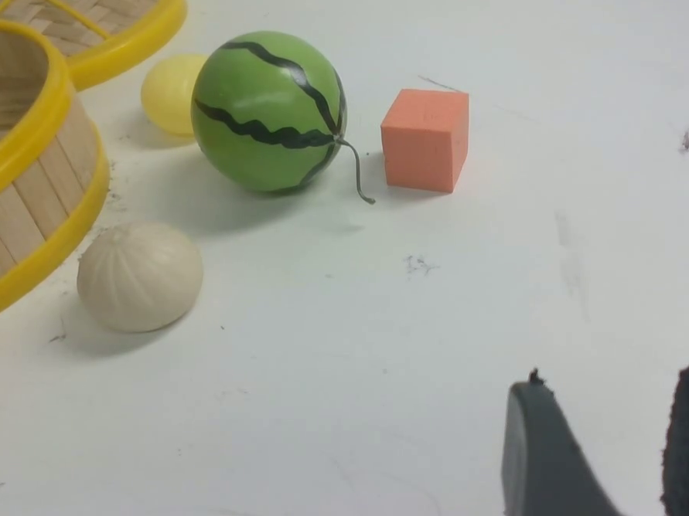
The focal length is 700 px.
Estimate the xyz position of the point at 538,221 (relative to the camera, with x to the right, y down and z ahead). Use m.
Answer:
(0.090, -0.017, 0.327)

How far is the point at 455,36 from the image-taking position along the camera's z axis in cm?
45.7

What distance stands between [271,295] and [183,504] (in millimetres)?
100

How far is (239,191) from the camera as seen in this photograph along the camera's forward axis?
37.4cm

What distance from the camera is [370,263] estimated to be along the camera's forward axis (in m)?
0.323

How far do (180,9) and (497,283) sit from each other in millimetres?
349

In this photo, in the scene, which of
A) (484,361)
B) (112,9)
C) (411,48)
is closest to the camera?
(484,361)

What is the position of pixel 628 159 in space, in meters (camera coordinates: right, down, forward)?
(0.139, -0.048, 0.349)

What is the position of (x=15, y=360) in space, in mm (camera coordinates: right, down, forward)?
(-146, 46, 310)

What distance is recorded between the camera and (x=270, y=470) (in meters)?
0.256

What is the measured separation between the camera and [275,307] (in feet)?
1.023

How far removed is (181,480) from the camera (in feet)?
0.844

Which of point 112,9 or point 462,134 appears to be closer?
point 462,134

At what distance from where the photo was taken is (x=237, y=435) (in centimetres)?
26.8

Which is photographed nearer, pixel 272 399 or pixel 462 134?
pixel 272 399

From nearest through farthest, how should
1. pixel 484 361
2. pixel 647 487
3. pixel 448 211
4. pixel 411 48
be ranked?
pixel 647 487 → pixel 484 361 → pixel 448 211 → pixel 411 48

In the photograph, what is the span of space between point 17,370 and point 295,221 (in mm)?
143

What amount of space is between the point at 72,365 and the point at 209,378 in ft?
0.211

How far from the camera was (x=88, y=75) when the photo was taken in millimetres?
476

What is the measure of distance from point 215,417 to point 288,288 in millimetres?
70

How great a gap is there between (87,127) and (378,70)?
0.178 metres

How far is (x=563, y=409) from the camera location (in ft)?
0.845
